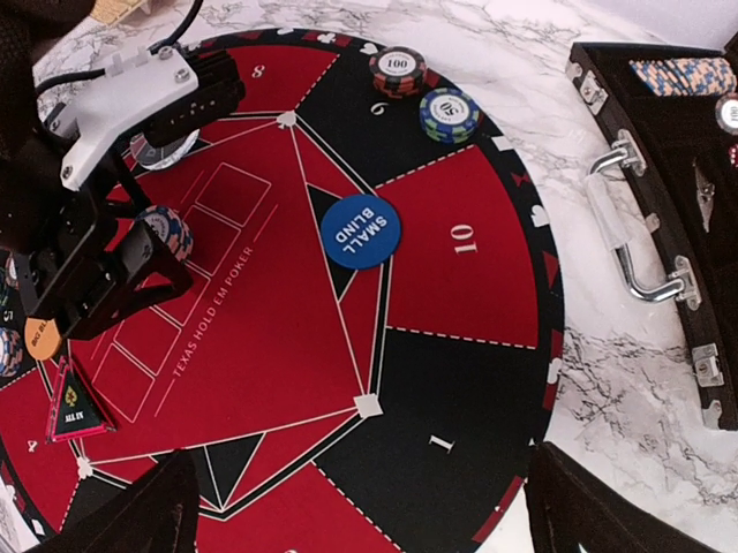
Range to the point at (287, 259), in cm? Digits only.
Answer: 24.0
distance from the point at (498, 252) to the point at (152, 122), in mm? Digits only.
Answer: 200
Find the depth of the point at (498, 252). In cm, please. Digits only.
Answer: 23.0
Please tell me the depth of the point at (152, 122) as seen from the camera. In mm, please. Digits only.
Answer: 153
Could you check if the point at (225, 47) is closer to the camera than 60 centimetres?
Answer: Yes
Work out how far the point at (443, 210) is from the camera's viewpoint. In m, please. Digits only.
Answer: 0.241
